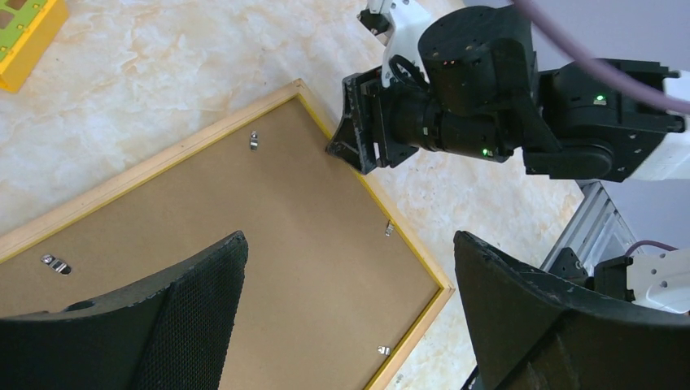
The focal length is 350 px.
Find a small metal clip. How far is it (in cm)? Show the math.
Pixel: (58, 266)
Edges: (44, 256), (69, 273)
Size in pixels = √((69 − 44)² + (273 − 256)²) = 30 px
Real size ≈ 2.3 cm
Distance from the camera = focal length × real size ÷ size in pixels = 350 × 2.3 ÷ 30 = 26.8 cm
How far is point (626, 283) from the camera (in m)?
0.46
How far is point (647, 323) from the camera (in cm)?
5.2
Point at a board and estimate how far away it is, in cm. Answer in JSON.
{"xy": [348, 290], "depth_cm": 40.3}
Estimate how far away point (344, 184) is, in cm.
43.7
